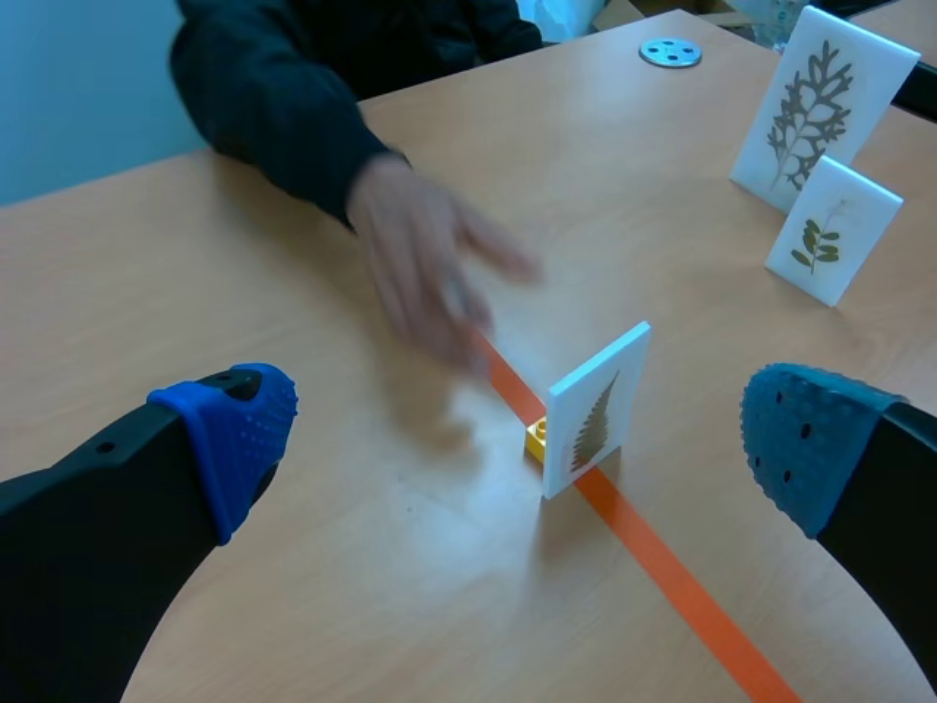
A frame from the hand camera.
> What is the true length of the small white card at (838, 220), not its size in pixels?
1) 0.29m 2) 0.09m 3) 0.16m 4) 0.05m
2
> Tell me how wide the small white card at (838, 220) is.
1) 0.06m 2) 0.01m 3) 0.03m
1
